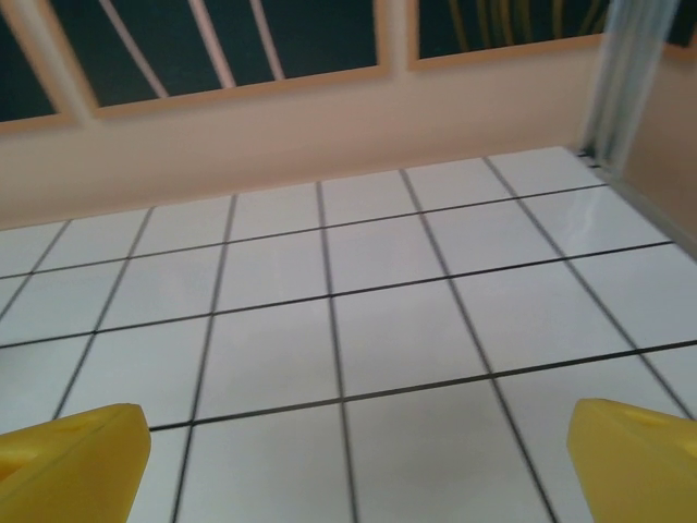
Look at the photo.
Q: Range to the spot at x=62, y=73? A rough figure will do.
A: 0.44 m
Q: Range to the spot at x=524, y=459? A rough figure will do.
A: 0.24 m
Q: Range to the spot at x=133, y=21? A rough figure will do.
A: 0.42 m
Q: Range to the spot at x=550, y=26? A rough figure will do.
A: 0.46 m
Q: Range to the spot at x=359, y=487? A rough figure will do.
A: 0.24 m
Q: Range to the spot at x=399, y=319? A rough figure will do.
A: 0.33 m
